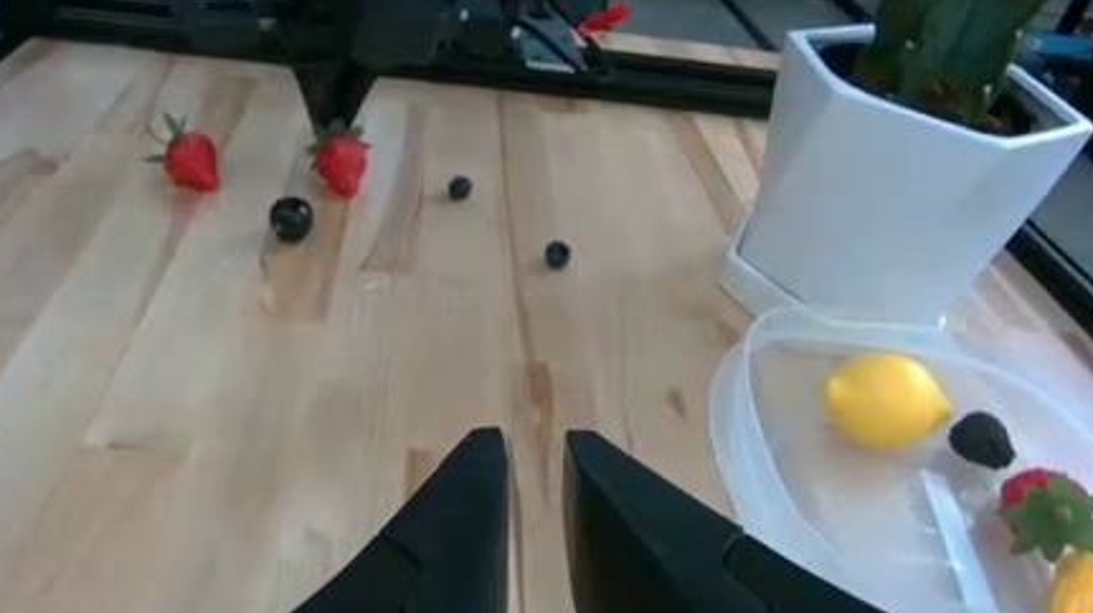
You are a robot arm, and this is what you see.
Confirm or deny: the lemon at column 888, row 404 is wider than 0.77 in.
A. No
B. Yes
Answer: B.
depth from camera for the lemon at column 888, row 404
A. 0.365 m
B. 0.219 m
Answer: A.
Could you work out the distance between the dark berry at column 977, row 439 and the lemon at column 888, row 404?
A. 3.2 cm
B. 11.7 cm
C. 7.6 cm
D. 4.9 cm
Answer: D.
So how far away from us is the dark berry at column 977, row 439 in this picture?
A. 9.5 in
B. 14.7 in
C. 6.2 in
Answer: B.
